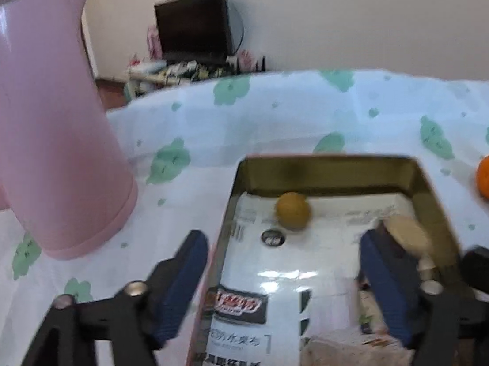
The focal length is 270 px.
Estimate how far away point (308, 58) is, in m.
1.44
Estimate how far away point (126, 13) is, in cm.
212.0
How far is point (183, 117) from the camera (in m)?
0.29
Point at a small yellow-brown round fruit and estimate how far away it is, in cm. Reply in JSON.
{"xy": [294, 212], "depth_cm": 20.2}
